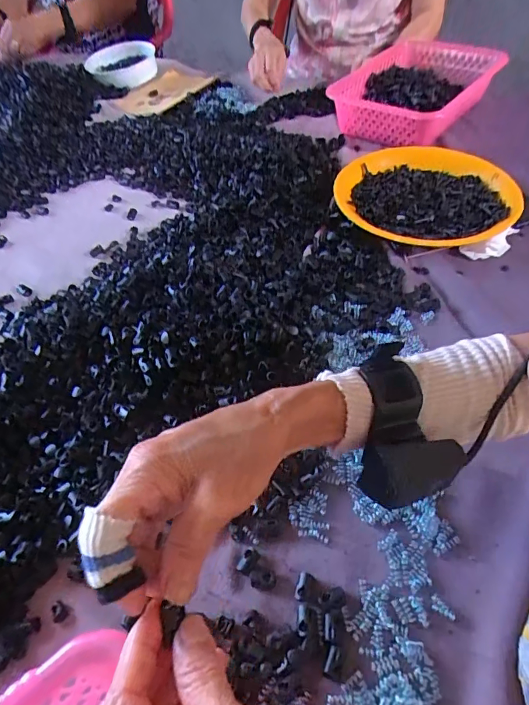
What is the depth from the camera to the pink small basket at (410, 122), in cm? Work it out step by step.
Opposite edges: (326, 90), (489, 84)
Real size across the line of sight ≈ 29.7 cm
Apparent size = sqrt((489 - 326)^2 + (90 - 84)^2) = 163 px
Focal length ≈ 440 px
Distance from the camera = focal length * real size / apparent size = 440 * 29.7 / 163 = 80.2 cm
